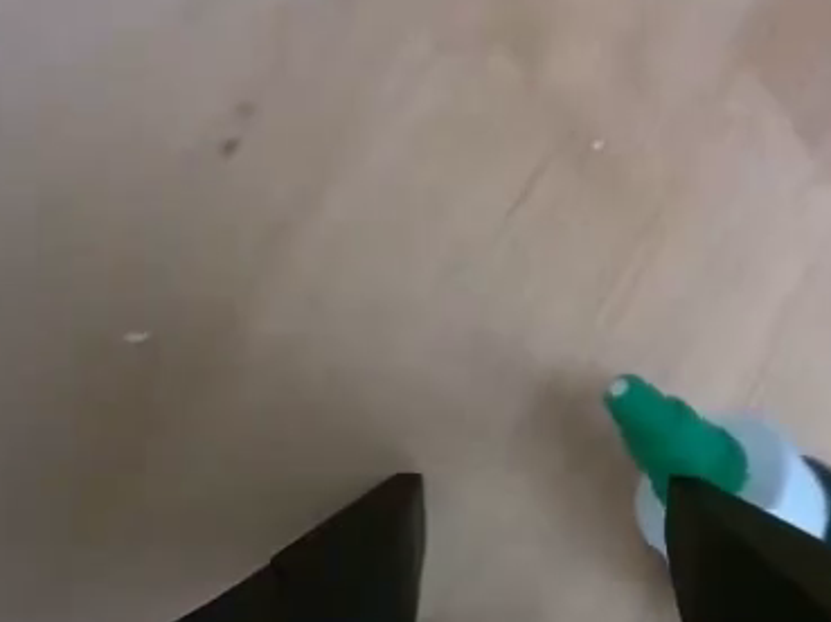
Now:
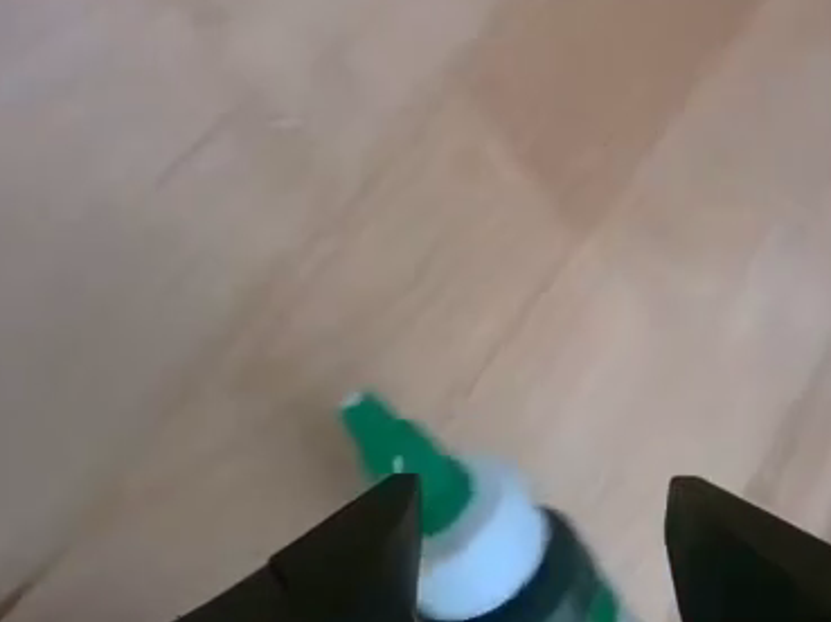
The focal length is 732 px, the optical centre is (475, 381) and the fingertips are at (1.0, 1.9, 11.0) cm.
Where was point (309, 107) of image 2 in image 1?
[617, 118]
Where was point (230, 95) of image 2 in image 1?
[551, 127]
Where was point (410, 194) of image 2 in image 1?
[706, 185]
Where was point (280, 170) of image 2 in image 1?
[598, 191]
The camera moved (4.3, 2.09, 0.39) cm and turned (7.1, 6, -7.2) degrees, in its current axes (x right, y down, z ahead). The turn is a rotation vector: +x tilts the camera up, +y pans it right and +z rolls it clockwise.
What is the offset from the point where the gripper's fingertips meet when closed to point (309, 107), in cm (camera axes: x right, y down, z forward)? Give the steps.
In image 1: (617, 118)
Lens distortion: small
Without the rotation = (617, 118) rotated by (-7.1, -6, 7.2) degrees = (560, 234)
Shift in x = 560 - 309 = 251 px
Pixels from centre = 560 - 475 = 85 px
Depth = (focal length · move right - pixels from centre · move ahead) / shift = (732 · 4.3 - 85 · 0.39) / 251 = (3147.6 - 33.15) / 251 = 3114.45 / 251 = 12.4 cm
Right of the camera = (x - centre x) · depth / focal length = (309 - 475) · 12.4 / 732 = -2.8 cm
Down from the camera = (y - centre y) · depth / focal length = (107 - 381) · 12.4 / 732 = -4.6 cm
From the fingertips = (right, down, depth) - fingertips = (-2.8, -4.6, 12.4) - (1.0, 1.9, 11.0) = (-3.8, -6.5, 1.4) cm
Would closing now pinch that exact spot? no
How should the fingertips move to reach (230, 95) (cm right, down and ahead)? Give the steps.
In image 1: (551, 127)
Lens distortion: small
Without the rotation = (551, 127) rotated by (-7.1, -6, 7.2) degrees = (497, 232)
Shift in x = 497 - 230 = 267 px
Pixels from centre = 497 - 475 = 22 px
Depth = (focal length · move right - pixels from centre · move ahead) / shift = (732 · 4.3 - 22 · 0.39) / 267 = (3147.6 - 8.58) / 267 = 3139.02 / 267 = 11.8 cm
Right of the camera = (x - centre x) · depth / focal length = (230 - 475) · 11.8 / 732 = -3.9 cm
Down from the camera = (y - centre y) · depth / focal length = (95 - 381) · 11.8 / 732 = -4.6 cm
From the fingertips = (right, down, depth) - fingertips = (-3.9, -4.6, 11.8) - (1.0, 1.9, 11.0) = (-4.9, -6.5, 0.8) cm
Would closing now pinch that exact spot? no
